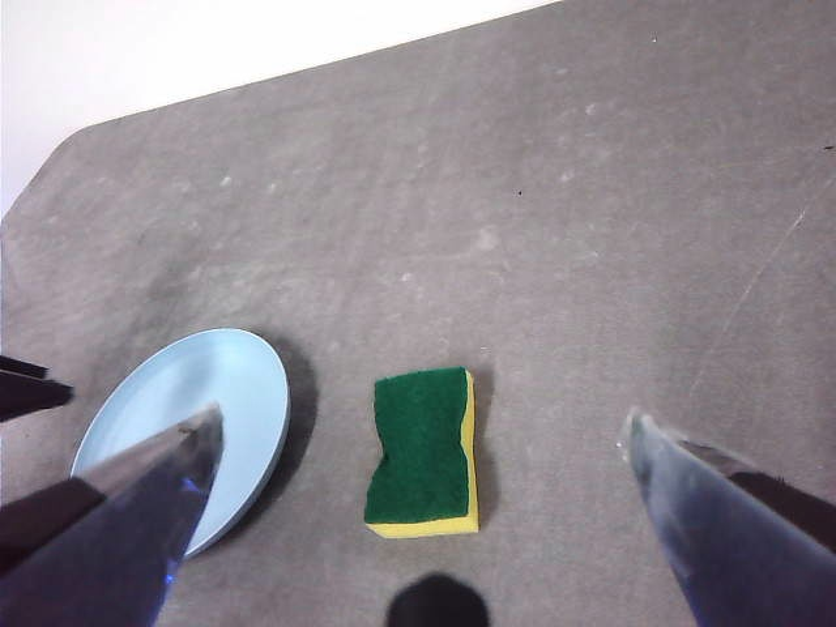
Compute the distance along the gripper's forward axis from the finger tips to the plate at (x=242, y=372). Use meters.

0.331 meters ahead.

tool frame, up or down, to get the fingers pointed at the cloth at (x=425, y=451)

For pointing at the cloth at (x=425, y=451), the required vertical shift in the gripper's own frame is down.

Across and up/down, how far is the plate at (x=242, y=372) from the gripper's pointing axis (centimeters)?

Move 15.6 centimeters to the left and 15.6 centimeters down.

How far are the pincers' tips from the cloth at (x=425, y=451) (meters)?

0.241 meters, roughly.

